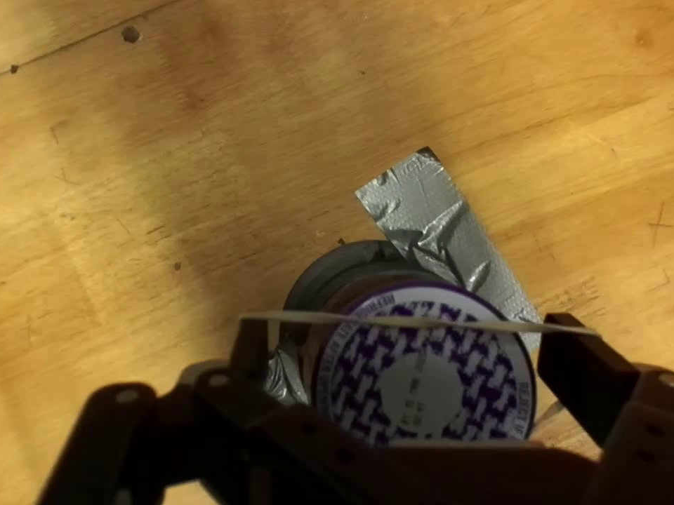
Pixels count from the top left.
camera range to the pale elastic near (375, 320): 16.1 centimetres
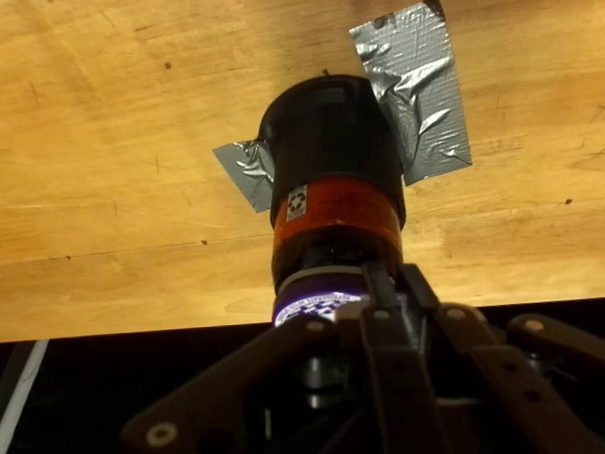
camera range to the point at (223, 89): 28.7 centimetres
